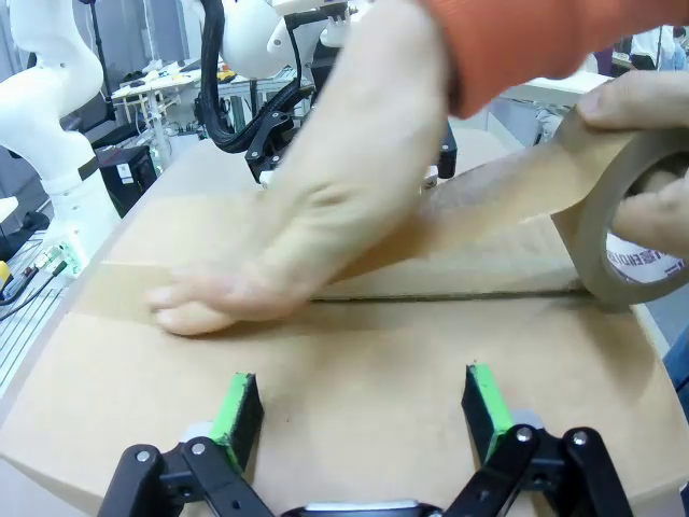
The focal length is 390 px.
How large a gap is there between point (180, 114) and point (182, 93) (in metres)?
0.155

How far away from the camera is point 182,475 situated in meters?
0.086

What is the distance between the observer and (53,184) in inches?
20.64

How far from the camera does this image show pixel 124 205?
71.50 inches

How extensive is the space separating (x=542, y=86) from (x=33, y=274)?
1545 millimetres

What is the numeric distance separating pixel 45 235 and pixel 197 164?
13.62 inches

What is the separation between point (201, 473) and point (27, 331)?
27.07 inches

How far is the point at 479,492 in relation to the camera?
7.6 centimetres

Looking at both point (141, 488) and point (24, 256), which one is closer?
point (141, 488)

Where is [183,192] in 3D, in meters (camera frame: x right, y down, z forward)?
(-0.248, -0.116, 0.545)

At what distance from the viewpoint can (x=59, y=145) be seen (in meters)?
0.498

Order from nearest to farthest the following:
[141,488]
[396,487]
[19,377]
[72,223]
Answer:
[141,488], [396,487], [19,377], [72,223]

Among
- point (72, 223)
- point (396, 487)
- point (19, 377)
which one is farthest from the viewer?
point (72, 223)

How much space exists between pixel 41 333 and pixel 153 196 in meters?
0.286

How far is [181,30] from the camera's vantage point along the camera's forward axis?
419.6 cm

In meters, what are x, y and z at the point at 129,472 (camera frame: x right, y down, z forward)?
(-0.056, 0.052, 0.080)

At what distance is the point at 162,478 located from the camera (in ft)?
0.278

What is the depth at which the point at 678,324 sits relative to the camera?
128.4cm

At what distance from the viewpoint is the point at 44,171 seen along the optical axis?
19.93 inches

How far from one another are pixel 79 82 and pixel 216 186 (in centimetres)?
33.8

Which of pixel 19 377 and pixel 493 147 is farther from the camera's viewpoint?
pixel 493 147

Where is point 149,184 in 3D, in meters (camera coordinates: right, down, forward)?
(-1.089, -0.461, 1.911)
